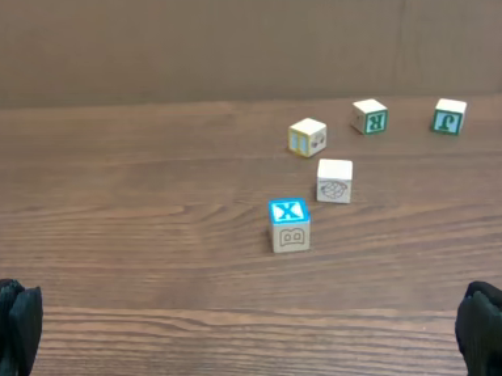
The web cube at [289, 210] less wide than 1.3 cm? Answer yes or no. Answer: No
